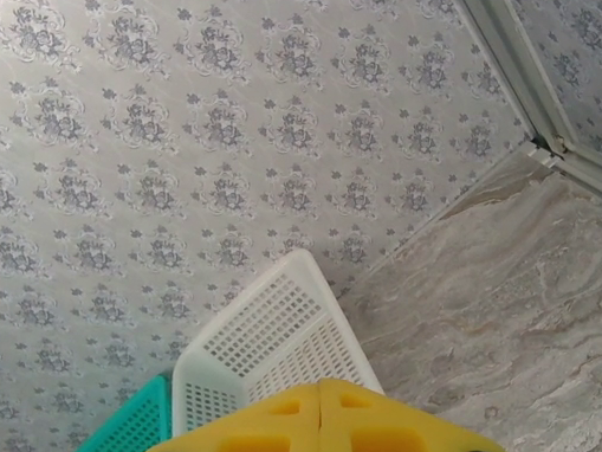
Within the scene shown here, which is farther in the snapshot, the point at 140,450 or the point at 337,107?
the point at 140,450

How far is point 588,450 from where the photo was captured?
0.36 m

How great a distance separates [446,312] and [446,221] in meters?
0.14

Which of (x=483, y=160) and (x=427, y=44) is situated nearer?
(x=427, y=44)

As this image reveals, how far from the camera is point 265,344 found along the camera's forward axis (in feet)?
2.22

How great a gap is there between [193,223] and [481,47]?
42.1cm

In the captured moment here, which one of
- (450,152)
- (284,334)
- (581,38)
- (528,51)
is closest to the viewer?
(581,38)

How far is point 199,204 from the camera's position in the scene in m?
0.58

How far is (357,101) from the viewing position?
56.2 cm

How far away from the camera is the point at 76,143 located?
516mm

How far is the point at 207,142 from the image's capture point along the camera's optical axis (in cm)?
54.7

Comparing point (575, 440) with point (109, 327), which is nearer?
point (575, 440)

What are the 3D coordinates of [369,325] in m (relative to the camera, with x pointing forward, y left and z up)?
(0.608, -0.091, -0.132)

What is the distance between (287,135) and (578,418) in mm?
415

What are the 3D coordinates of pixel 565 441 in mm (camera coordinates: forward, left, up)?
(378, -224, -182)

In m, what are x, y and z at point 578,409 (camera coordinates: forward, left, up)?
(0.385, -0.239, -0.158)

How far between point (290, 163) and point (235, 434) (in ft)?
1.72

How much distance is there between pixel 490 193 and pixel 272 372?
0.39 meters

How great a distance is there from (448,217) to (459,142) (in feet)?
0.34

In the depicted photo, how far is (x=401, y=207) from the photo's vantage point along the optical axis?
0.65 m

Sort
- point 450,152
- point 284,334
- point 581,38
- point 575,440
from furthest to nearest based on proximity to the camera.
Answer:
point 284,334 → point 450,152 → point 581,38 → point 575,440

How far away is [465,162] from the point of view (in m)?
0.64

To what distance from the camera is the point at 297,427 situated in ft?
0.23
